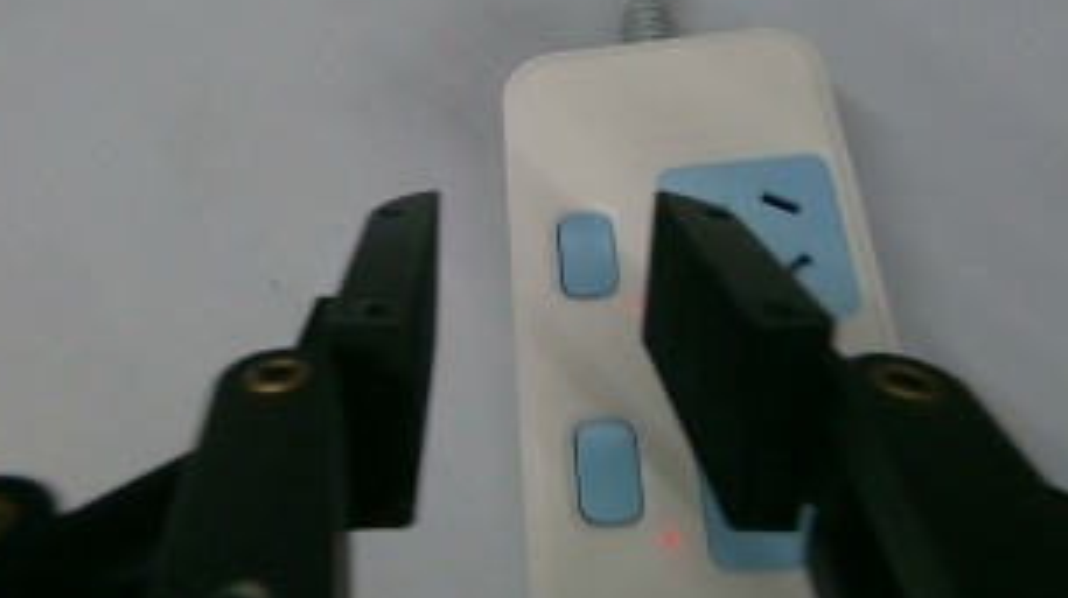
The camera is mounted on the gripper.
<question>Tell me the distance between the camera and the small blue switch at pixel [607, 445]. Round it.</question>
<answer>~5 inches</answer>
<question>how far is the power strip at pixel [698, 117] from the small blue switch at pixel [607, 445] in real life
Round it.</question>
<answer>~3 inches</answer>
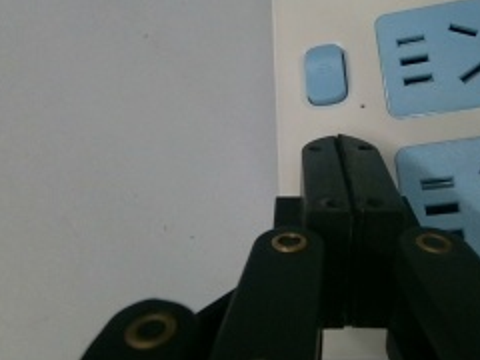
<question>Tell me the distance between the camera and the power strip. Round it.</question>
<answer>~5 inches</answer>
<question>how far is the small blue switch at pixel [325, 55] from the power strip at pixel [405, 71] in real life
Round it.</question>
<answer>~1 inch</answer>
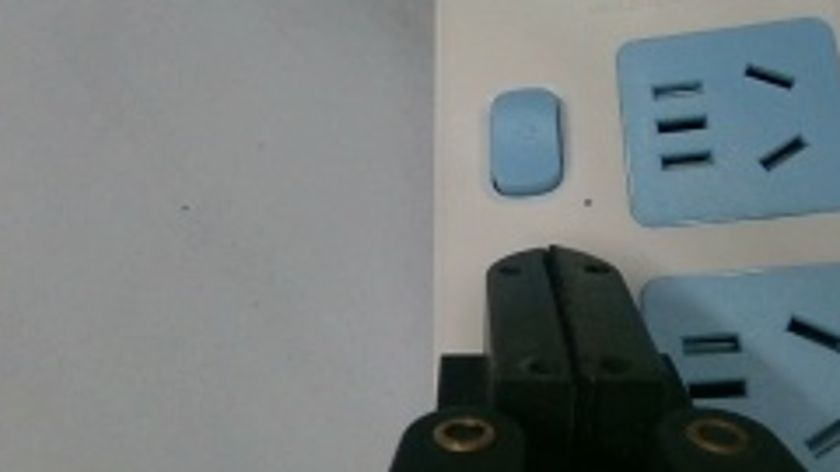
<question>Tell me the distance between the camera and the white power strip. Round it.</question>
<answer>~5 inches</answer>
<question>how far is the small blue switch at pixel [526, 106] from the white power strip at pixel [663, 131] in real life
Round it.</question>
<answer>~1 inch</answer>
